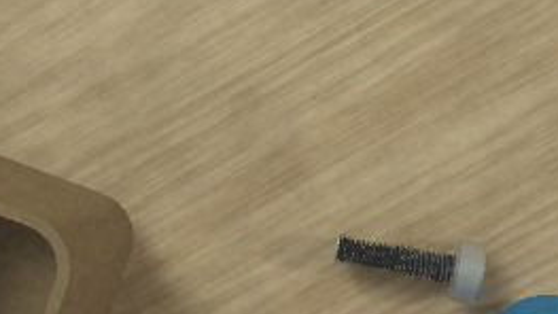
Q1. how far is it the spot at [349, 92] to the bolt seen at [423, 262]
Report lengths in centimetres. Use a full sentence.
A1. The 3D distance between the spot at [349, 92] and the bolt seen at [423, 262] comes to 11.3 cm.

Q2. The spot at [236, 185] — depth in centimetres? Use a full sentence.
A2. The distance between the lens and the spot at [236, 185] is 44.8 cm.

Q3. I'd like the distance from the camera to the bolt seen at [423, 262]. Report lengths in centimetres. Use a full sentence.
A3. Looking through the camera, the bolt seen at [423, 262] is about 40.6 cm away.

